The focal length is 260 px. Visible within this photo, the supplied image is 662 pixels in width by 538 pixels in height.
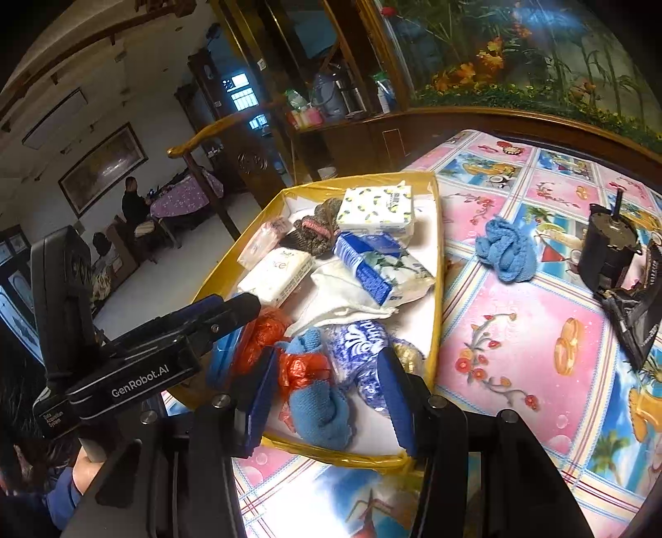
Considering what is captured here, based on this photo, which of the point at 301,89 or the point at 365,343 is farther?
the point at 301,89

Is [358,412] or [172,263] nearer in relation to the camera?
[358,412]

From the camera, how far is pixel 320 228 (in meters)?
0.264

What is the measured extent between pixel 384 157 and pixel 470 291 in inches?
57.26

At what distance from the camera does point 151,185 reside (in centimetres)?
342.4

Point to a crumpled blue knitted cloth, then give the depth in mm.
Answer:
(505,248), 172 mm

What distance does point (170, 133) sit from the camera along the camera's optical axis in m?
3.330

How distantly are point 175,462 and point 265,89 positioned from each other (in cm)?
241.5

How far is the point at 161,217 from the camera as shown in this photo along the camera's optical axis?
2.816 metres

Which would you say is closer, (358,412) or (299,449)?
(299,449)

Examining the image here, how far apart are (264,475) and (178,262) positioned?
126.06 inches

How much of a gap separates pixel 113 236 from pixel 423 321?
4526 millimetres

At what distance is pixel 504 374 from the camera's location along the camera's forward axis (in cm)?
13.6

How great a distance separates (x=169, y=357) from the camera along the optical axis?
0.101m

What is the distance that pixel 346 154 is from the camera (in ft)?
5.066

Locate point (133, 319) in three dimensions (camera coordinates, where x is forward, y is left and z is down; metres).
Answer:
(2.193, 2.131, 0.373)

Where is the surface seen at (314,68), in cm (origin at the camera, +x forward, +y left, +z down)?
(153.6, 10.6, -180.3)

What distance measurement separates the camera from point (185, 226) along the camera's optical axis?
10.814 ft
